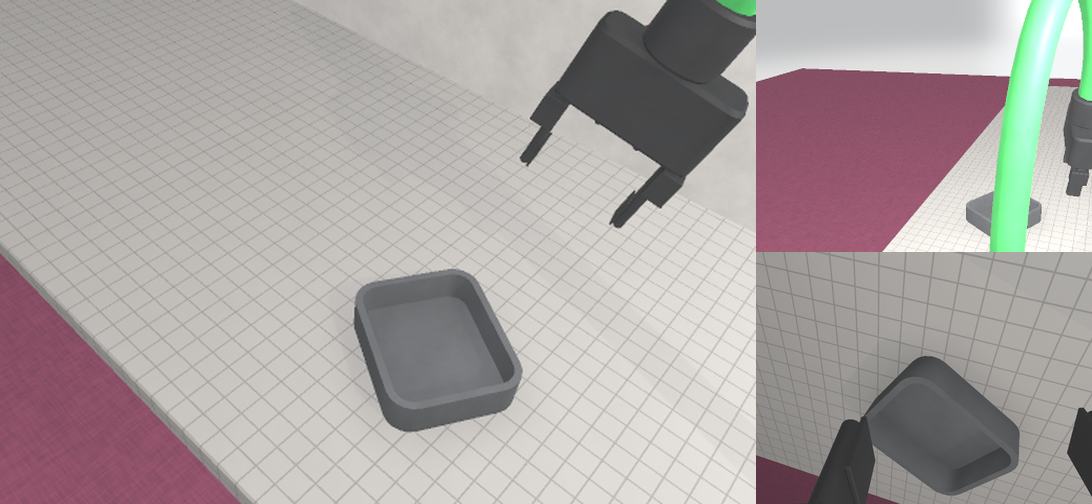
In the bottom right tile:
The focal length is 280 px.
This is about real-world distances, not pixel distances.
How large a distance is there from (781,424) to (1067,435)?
0.360m

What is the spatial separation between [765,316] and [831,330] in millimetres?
74

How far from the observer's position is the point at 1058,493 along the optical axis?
1.032ft

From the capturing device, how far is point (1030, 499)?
1.097 feet

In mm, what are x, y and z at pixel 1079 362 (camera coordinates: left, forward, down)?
(-124, 221, -13)

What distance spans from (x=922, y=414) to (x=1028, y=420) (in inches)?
4.22

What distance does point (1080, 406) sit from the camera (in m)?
0.244

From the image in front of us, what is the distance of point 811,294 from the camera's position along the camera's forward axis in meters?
0.261

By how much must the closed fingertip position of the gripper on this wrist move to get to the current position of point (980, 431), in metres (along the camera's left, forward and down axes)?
(-0.040, 0.177, 0.033)

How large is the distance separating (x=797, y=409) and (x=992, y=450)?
247 mm

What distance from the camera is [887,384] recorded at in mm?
297

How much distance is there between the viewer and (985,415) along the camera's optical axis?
0.824ft

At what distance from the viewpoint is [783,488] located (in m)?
2.173

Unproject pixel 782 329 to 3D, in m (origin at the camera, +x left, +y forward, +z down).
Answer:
(0.145, 0.295, -0.050)

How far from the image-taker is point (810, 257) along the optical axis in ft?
0.786

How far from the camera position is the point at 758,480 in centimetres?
221.5

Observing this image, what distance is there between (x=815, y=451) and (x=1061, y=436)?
325 millimetres

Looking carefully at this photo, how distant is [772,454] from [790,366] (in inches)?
8.04

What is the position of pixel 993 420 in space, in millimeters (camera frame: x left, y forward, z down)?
(-64, 256, 39)

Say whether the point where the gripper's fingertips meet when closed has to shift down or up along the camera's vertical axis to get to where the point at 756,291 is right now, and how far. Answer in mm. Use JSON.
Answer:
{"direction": "up", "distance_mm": 106}
